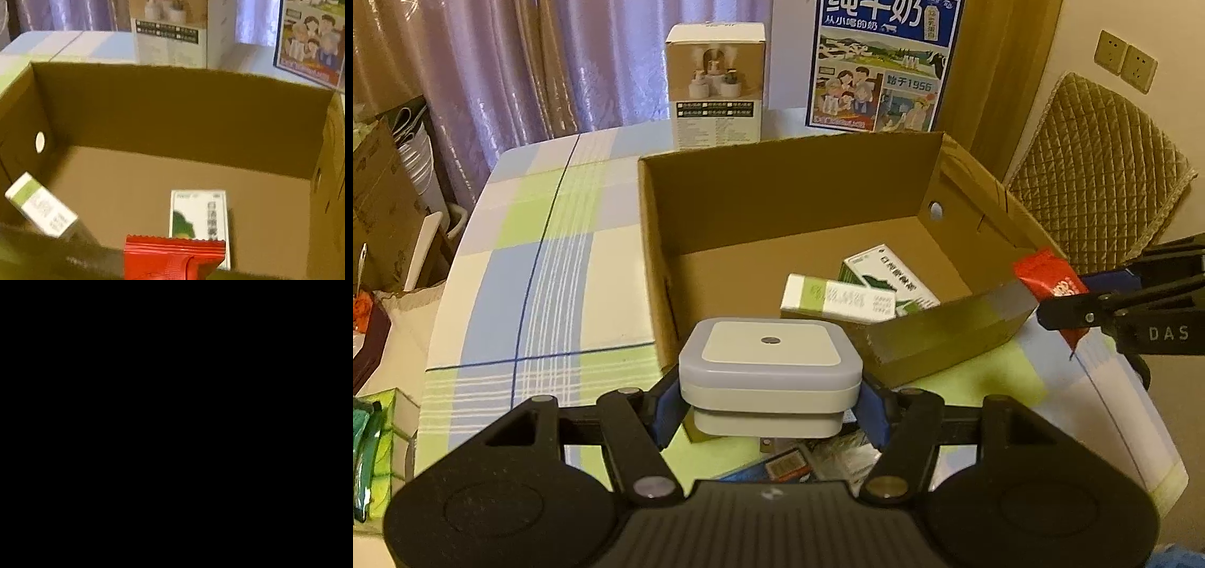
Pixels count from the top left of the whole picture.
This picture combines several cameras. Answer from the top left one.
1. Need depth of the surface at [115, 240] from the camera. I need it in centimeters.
Approximately 33.9 cm.
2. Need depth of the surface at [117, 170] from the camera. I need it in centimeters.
Approximately 41.2 cm.
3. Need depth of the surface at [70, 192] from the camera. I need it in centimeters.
Approximately 38.9 cm.
